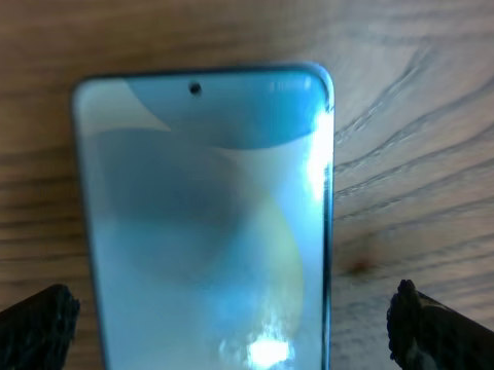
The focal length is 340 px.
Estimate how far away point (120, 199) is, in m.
0.096
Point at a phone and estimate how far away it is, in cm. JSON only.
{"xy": [206, 142], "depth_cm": 9.1}
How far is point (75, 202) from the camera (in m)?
0.112
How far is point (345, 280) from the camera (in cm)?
11.1
